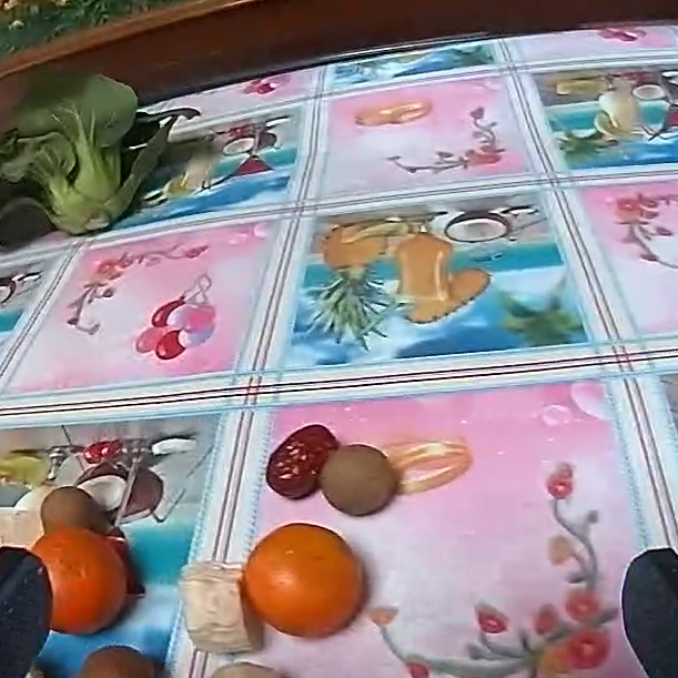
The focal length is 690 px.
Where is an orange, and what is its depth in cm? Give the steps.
Position in the image: (300, 577)
Opposite edges: (265, 620), (344, 541)
Apparent size = sqrt((344 - 265)^2 + (620 - 541)^2) = 112 px
Physical size ≈ 3.1 cm
Distance = focal length * physical size / apparent size = 690 * 3.1 / 112 = 19.1 cm
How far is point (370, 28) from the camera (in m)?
1.120
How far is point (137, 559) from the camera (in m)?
0.219
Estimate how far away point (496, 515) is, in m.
0.207
